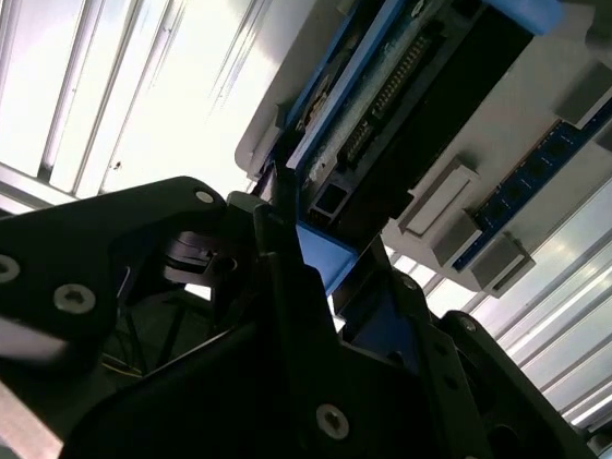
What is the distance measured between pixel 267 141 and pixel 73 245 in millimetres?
180

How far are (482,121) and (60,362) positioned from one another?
25.6 cm

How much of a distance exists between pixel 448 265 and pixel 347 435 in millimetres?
240

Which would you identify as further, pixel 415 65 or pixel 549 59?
pixel 549 59

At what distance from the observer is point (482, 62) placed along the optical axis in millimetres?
102

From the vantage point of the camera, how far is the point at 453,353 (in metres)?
0.094

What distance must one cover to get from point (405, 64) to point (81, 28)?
0.693 feet

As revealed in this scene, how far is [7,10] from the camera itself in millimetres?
233

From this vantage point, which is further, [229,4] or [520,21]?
[229,4]

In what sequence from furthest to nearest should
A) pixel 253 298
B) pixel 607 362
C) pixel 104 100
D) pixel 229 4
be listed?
pixel 607 362, pixel 104 100, pixel 229 4, pixel 253 298

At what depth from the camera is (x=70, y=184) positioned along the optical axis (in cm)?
28.7

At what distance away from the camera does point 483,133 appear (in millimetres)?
262

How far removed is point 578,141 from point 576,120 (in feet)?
0.037

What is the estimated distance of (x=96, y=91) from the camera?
0.256m

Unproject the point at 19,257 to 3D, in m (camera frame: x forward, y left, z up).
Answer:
(0.066, 0.045, -0.004)

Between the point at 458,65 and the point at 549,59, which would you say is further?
the point at 549,59

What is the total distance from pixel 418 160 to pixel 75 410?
0.094 meters

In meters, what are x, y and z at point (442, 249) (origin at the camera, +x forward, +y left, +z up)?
(0.293, -0.091, -0.013)

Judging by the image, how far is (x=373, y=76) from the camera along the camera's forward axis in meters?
0.123

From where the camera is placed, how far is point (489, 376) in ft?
0.346

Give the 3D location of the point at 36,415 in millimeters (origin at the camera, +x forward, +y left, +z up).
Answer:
(56, 36, -25)

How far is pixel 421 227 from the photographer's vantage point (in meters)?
0.285

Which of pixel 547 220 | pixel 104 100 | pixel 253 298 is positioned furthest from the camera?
pixel 547 220
